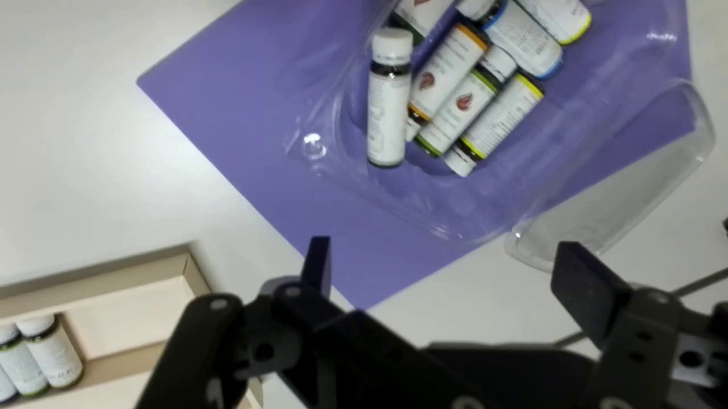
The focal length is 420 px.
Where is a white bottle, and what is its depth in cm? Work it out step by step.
Location: (389, 108)
Endpoints: (382, 166), (394, 28)
Size in pixels = sqrt((394 - 382)^2 + (166 - 28)^2) = 139 px
Real size ≈ 8.1 cm
Distance = focal length * real size / size in pixels = 420 * 8.1 / 139 = 24.5 cm
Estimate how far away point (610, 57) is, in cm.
29.4
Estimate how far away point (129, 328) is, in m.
0.35
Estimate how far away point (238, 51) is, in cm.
25.0
